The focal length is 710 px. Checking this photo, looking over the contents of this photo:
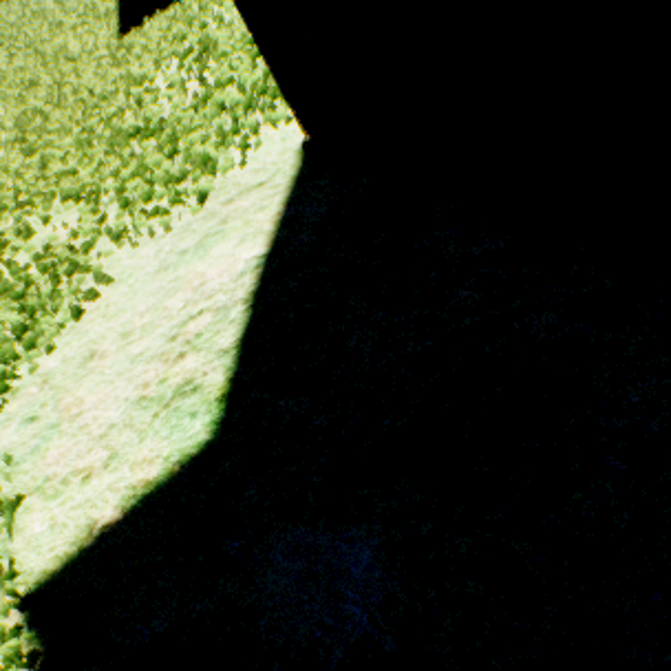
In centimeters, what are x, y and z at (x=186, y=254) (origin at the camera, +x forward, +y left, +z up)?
(446, 98, 50)

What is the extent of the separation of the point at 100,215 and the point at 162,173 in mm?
647

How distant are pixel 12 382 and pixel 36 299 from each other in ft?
2.97

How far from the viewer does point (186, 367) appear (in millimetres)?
3560

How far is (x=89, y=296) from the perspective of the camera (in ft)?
15.0

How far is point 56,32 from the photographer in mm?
13121

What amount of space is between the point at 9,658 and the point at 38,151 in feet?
22.3

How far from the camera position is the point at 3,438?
3902 millimetres

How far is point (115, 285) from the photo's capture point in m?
4.63

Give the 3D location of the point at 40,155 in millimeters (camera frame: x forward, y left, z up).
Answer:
(7658, 3310, 1977)

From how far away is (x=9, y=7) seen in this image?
21.4 m

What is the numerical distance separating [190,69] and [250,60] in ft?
3.60

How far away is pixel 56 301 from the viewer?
15.6 feet

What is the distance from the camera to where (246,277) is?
12.9 feet

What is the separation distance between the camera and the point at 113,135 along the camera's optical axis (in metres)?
6.89

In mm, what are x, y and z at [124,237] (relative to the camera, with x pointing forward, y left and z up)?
(5105, 1581, 710)
